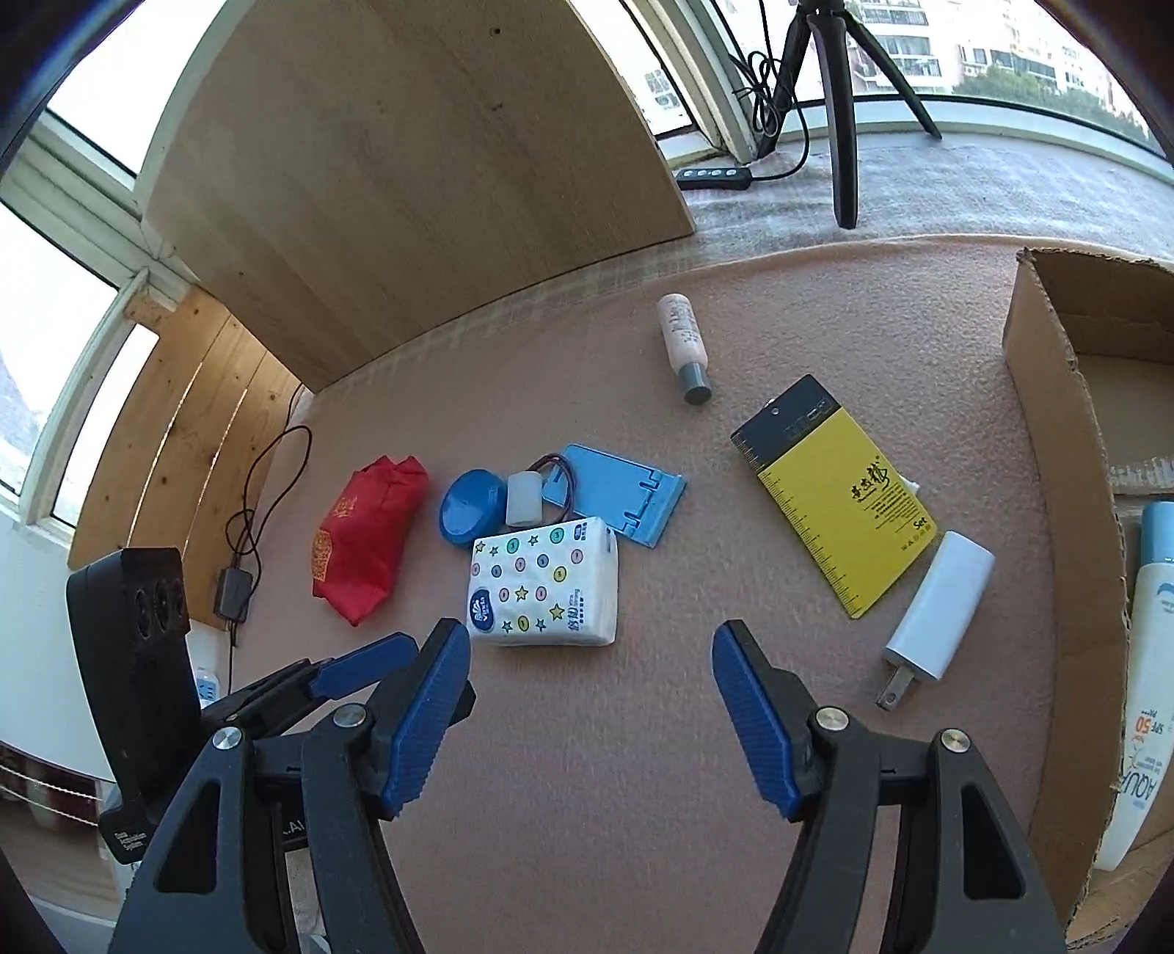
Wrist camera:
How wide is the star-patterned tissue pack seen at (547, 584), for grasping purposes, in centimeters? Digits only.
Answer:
5.5
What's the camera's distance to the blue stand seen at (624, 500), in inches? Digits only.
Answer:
8.8
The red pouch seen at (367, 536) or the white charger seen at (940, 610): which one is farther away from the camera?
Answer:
red pouch
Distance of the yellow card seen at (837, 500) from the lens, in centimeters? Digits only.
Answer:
16.6
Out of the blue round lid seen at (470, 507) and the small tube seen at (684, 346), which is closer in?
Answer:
small tube
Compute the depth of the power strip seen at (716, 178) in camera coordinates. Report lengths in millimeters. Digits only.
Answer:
286
